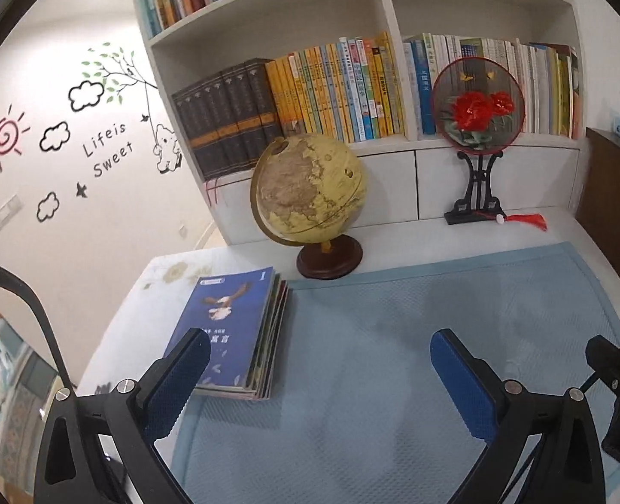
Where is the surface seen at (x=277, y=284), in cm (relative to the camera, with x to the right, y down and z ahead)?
(-5.6, 5.5, 44.9)

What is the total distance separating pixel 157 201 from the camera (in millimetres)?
1746

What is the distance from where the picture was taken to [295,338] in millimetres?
403

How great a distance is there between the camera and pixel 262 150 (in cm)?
53.3

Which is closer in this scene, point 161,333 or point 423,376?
point 423,376

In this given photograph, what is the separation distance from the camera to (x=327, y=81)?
45.2cm

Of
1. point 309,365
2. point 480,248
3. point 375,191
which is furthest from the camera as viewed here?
point 375,191

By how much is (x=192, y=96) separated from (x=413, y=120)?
46.4 centimetres

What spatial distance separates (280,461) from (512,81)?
2.368ft

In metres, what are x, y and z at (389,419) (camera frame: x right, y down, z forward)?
(0.097, 0.207, 0.267)

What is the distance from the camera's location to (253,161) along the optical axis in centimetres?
55.1

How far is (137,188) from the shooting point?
1.54 meters

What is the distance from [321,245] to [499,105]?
0.47 m

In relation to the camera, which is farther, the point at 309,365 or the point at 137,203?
the point at 137,203

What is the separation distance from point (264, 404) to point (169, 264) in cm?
55.7

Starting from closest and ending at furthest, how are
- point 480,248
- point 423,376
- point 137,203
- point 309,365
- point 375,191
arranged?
1. point 423,376
2. point 309,365
3. point 480,248
4. point 375,191
5. point 137,203

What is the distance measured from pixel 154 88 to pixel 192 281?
1958mm

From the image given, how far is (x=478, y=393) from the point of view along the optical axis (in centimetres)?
6.4

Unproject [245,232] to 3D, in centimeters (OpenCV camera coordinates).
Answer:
(-16.6, -5.0, 66.3)

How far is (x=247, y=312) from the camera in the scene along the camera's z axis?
395 mm

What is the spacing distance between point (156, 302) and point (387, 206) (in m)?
0.61

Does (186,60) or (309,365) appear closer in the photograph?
(309,365)

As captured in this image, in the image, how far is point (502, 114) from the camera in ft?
1.17
